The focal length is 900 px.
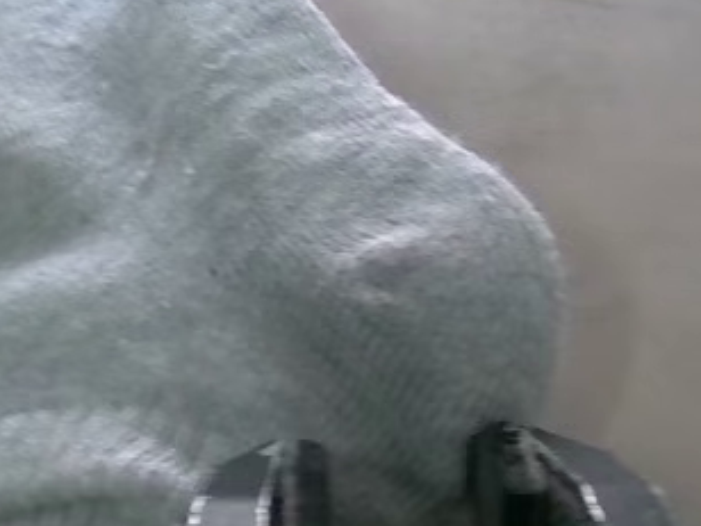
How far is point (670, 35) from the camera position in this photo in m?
0.142

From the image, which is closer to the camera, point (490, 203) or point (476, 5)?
point (490, 203)

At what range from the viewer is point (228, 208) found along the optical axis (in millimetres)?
123

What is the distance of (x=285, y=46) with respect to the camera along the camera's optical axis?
13.5 cm

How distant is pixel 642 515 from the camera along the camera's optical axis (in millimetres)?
73

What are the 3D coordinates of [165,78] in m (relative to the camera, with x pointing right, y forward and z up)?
(-0.030, 0.145, 0.029)

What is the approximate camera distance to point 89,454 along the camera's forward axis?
0.356 ft

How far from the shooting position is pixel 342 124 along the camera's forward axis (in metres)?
0.123

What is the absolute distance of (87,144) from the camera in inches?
5.77

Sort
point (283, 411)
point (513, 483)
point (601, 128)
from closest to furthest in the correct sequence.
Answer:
1. point (513, 483)
2. point (283, 411)
3. point (601, 128)

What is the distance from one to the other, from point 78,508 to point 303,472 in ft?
0.127

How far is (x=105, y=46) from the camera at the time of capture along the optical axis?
158 millimetres

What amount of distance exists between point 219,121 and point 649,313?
2.58 inches

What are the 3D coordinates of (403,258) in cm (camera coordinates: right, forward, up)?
(0.6, 10.4, 0.0)

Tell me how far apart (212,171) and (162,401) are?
3.5 cm

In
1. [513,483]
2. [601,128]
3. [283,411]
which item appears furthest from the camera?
[601,128]

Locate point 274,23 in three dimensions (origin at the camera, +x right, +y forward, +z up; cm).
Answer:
(-1.2, 13.9, 3.6)

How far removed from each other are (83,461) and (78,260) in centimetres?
3.5

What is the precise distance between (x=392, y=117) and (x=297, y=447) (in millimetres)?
52

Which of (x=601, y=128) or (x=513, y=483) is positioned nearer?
(x=513, y=483)

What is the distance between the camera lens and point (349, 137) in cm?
12.0

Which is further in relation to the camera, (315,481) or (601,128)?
(601,128)

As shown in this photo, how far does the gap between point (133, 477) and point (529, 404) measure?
1.88 inches
